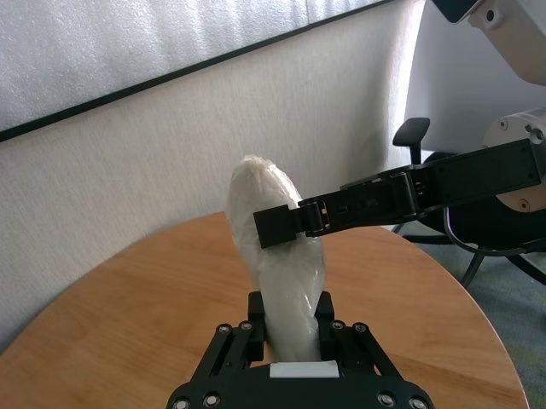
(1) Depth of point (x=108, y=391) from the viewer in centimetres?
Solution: roughly 36.5 cm
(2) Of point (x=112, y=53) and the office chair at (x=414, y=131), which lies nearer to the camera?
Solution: point (x=112, y=53)
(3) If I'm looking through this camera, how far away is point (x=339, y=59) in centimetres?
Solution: roughly 93.2 cm
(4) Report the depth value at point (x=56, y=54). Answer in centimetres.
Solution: roughly 42.9 cm
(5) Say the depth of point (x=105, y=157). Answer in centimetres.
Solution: roughly 52.9 cm
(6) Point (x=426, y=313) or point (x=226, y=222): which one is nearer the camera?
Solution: point (x=426, y=313)
